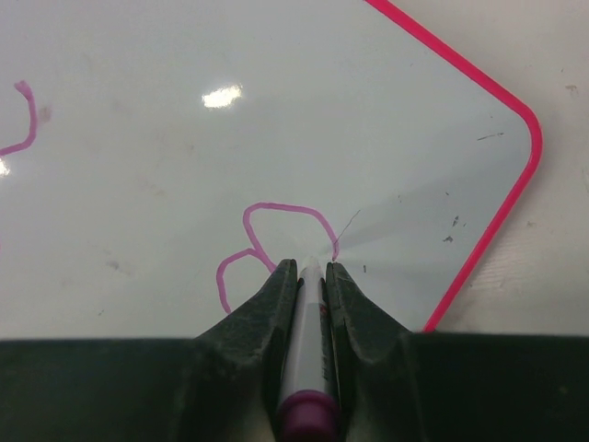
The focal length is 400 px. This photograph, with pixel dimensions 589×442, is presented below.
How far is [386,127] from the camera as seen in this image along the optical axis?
7.28 inches

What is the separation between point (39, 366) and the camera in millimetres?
33

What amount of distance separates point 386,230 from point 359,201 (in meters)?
0.021

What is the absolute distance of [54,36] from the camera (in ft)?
0.530

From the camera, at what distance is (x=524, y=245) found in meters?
0.215

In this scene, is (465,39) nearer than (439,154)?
No

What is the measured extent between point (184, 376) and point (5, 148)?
0.589 feet

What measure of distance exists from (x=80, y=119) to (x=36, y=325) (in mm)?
96

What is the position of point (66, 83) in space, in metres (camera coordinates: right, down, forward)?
(-0.092, -0.056, 0.166)

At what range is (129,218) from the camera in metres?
0.181

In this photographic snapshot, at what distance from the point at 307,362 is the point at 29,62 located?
0.163 metres

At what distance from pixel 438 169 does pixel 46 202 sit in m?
0.178

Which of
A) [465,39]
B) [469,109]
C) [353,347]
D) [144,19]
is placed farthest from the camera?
[465,39]

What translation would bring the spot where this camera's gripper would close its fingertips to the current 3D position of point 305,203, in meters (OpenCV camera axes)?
(-0.001, -0.026, 0.039)

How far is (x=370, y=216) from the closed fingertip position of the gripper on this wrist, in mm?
58

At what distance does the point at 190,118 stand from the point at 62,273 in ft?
0.295

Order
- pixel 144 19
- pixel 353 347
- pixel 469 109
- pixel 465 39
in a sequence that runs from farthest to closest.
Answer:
pixel 465 39
pixel 469 109
pixel 144 19
pixel 353 347

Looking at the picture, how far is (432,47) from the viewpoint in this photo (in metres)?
0.179

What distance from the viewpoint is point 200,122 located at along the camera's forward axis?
17.5 centimetres

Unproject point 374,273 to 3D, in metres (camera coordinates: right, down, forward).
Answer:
(0.041, 0.027, 0.201)

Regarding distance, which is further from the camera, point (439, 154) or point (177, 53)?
point (439, 154)

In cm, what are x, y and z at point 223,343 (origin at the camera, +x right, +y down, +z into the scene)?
(-1.3, 2.3, 7.4)

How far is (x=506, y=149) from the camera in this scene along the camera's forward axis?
0.195 meters

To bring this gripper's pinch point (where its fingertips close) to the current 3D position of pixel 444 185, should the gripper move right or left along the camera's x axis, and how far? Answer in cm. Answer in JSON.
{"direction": "right", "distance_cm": 6.8}

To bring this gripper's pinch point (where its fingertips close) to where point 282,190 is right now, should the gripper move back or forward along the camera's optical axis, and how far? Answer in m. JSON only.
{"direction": "forward", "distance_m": 0.036}

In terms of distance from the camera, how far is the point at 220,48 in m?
0.169

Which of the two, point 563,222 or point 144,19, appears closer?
point 144,19
